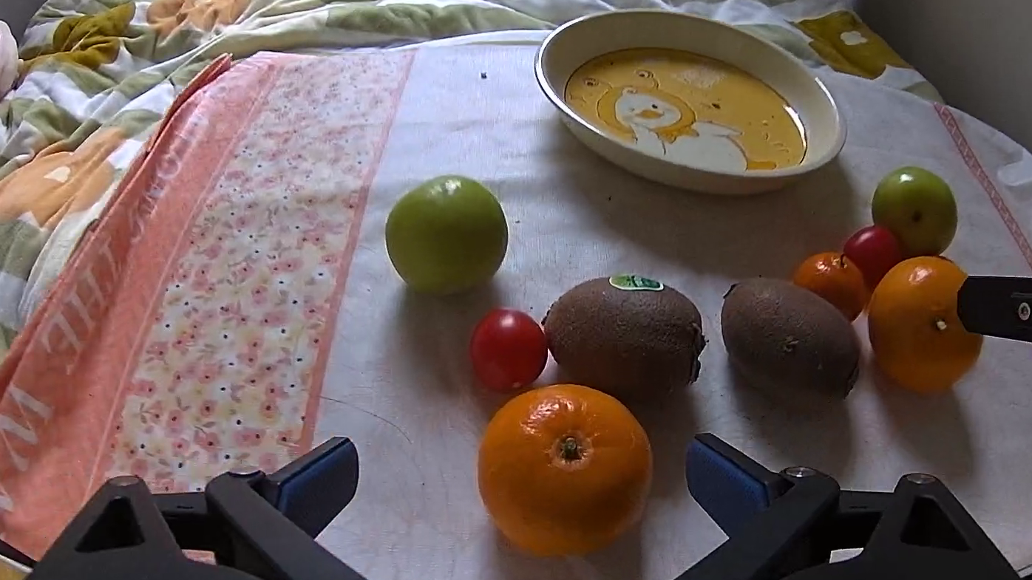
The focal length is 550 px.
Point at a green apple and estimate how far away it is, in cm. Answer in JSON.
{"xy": [446, 234], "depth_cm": 22.2}
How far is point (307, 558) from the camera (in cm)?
6.9
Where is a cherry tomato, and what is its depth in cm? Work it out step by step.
Location: (507, 349)
Opposite edges: (469, 351), (548, 351)
Span in the image = 548 - 469 = 79 px
Actual span ≈ 3.0 cm
Distance = focal length · actual span / span in the image = 550 · 3.0 / 79 = 20.9 cm
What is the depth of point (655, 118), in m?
0.324
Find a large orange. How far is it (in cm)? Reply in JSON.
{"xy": [565, 467], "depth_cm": 16.0}
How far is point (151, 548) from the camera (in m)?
0.064
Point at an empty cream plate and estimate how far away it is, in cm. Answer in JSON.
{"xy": [820, 101], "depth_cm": 31.1}
